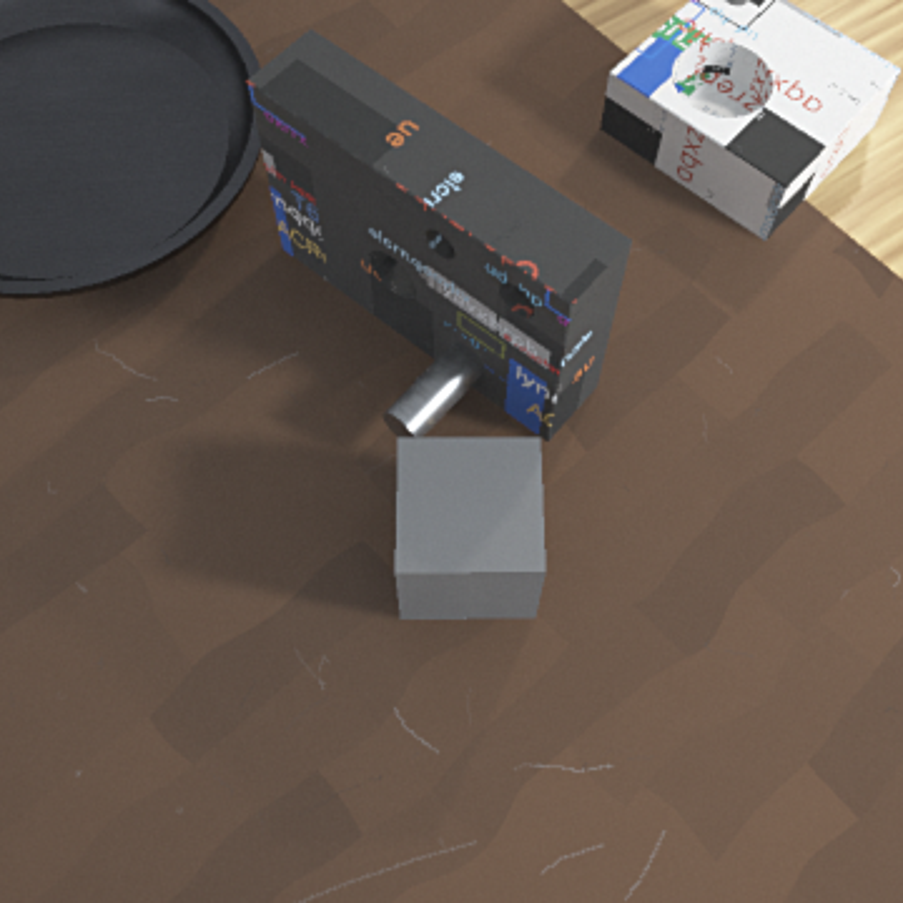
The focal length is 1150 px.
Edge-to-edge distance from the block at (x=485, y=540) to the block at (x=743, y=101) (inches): 4.9 in
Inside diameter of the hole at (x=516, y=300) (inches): 0.5 in
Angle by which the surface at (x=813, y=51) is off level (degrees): 0 deg
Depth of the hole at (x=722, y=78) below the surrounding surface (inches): 0.6 in
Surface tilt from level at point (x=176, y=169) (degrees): 0 deg
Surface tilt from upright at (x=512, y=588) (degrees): 0 deg
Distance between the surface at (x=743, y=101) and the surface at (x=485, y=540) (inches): 7.8 in
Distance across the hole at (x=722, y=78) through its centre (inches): 1.3 in
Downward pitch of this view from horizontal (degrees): 64 deg
